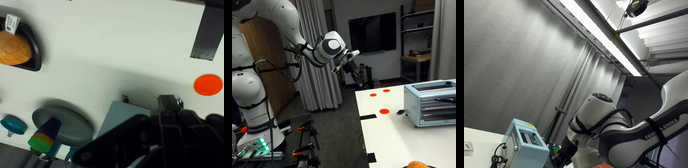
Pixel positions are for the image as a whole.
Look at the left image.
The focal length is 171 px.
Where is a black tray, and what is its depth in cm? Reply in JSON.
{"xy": [36, 60], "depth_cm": 46.3}
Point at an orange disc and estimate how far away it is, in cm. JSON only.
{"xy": [208, 85], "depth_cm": 42.8}
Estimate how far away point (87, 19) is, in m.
0.38
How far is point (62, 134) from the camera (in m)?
0.74
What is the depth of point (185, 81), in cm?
43.7
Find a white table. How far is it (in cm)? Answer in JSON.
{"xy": [128, 40], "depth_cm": 39.6}
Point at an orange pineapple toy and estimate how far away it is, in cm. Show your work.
Location: (13, 48)
Opposite edges: (7, 65), (16, 35)
Span in pixels = sqrt((16 - 7)^2 + (65 - 35)^2) = 31 px
Actual span: about 7.8 cm
Distance from the camera = focal length * actual span / span in pixels = 171 * 7.8 / 31 = 43.0 cm
